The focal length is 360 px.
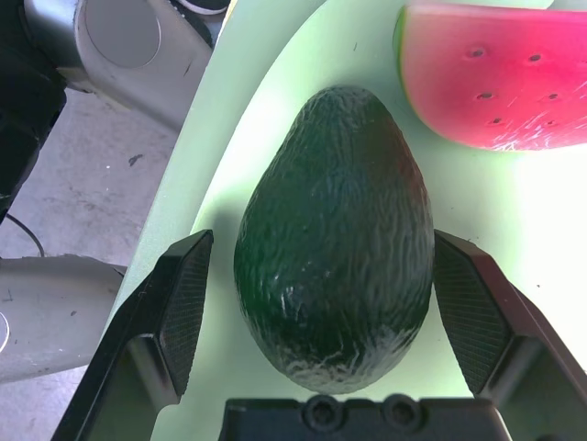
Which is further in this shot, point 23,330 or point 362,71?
point 23,330

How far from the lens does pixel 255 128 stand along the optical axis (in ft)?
0.463

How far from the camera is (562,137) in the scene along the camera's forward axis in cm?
12.9

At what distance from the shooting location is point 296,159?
0.107m

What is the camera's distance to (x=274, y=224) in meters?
0.100

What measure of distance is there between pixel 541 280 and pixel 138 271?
0.159 m

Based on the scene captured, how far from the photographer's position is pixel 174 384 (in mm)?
89

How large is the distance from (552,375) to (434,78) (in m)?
0.086

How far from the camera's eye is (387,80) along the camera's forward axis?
0.486 feet

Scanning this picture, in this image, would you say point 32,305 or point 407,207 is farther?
point 32,305

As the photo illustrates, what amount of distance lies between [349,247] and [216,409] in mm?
89

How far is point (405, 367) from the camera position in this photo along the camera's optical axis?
0.141 metres

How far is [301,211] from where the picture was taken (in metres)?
0.097

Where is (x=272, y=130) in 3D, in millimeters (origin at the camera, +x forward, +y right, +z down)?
(142, -6, -35)

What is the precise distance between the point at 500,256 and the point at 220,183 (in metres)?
0.115

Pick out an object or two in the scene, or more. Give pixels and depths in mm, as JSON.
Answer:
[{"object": "dark green avocado", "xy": [334, 235], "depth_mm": 93}]

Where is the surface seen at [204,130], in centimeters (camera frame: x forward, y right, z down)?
(13.8, -3.2, -3.4)
